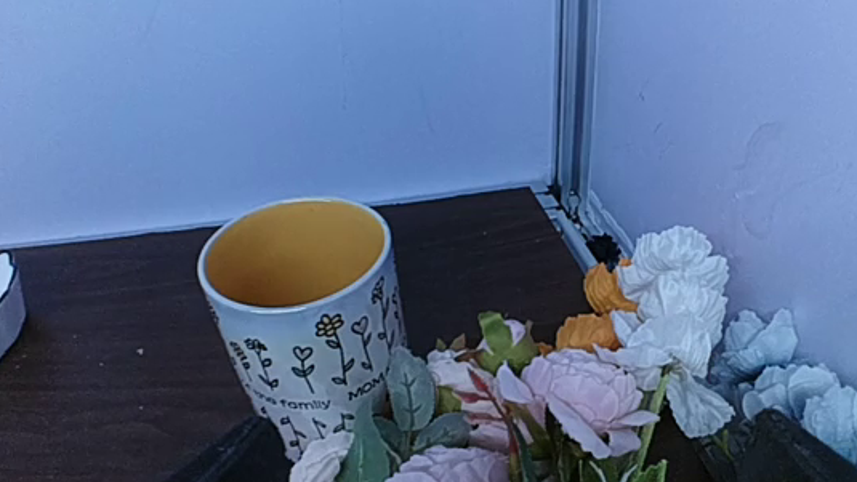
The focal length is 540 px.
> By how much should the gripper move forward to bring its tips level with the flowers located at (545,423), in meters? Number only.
0.066
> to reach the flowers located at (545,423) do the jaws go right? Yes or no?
yes
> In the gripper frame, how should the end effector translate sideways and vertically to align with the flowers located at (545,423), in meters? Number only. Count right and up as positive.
(0.013, -0.073)
